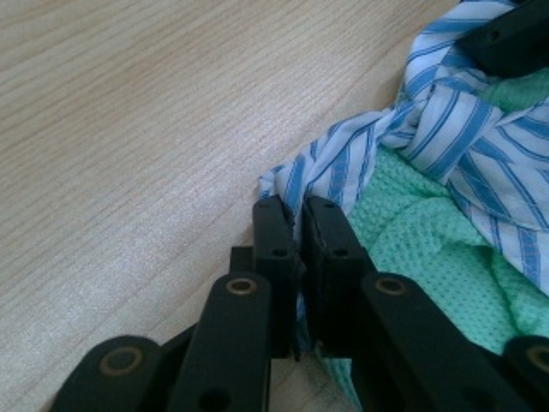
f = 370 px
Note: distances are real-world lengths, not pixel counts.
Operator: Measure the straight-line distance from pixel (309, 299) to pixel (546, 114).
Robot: 0.084 meters
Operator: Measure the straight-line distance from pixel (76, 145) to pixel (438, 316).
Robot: 0.104 meters
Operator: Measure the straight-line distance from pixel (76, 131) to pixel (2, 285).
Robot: 0.048 meters
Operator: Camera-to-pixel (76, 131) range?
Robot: 0.108 meters
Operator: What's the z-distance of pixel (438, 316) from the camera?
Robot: 0.062 meters
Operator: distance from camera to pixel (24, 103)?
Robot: 0.107 meters
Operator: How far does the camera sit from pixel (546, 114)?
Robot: 0.106 meters
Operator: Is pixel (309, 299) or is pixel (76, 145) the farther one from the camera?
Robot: pixel (76, 145)
